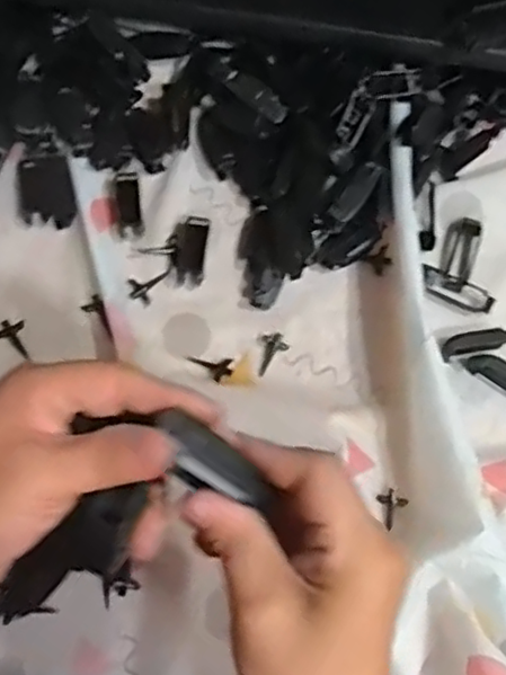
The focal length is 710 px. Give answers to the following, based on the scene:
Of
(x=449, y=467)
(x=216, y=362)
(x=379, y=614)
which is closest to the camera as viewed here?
(x=379, y=614)

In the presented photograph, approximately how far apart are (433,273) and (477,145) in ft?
0.342

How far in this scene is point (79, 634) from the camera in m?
0.414

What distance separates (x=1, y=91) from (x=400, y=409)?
356 millimetres

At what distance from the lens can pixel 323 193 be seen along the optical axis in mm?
469

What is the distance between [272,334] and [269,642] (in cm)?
25.5

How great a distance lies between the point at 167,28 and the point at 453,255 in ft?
0.859

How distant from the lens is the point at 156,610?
1.366 ft

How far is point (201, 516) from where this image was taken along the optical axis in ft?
0.851

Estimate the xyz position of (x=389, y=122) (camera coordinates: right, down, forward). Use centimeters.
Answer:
(9.7, -15.4, 50.2)

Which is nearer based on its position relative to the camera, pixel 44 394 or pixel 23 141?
pixel 44 394

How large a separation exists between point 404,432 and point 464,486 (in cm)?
6.4

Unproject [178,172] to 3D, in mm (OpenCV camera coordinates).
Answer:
(-53, -117, 504)

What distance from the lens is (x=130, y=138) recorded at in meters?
0.519

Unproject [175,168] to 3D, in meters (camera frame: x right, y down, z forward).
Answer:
(-0.055, -0.121, 0.505)

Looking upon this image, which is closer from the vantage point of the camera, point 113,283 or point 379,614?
point 379,614

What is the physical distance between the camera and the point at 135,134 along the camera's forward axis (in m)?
0.521

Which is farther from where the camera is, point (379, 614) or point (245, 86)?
point (245, 86)

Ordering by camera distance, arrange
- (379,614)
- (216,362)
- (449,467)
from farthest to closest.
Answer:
1. (216,362)
2. (449,467)
3. (379,614)

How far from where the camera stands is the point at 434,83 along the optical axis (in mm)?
493

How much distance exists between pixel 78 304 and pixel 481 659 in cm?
31.9

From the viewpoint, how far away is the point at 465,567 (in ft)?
1.247

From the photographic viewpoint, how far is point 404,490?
0.424 m
